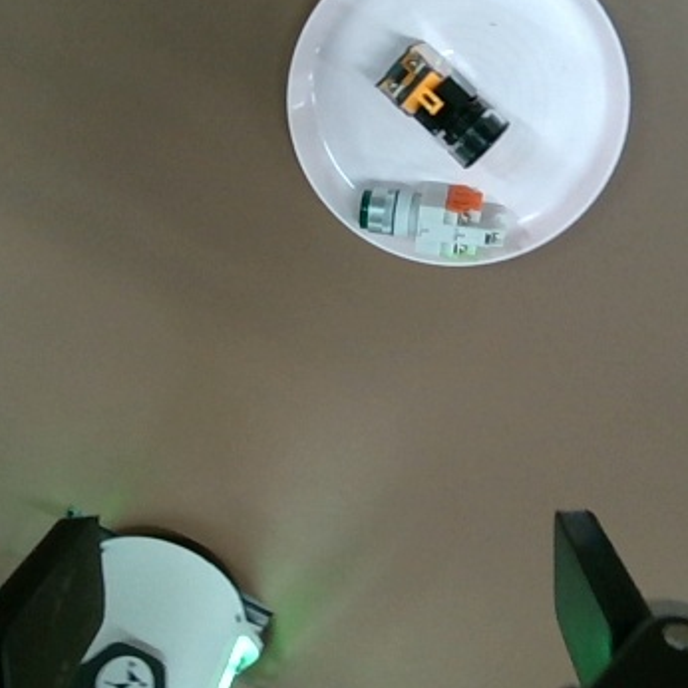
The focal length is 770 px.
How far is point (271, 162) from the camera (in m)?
0.463
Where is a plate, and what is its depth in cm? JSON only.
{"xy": [517, 24], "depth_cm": 40.6}
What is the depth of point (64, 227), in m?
0.502
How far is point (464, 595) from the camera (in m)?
0.592
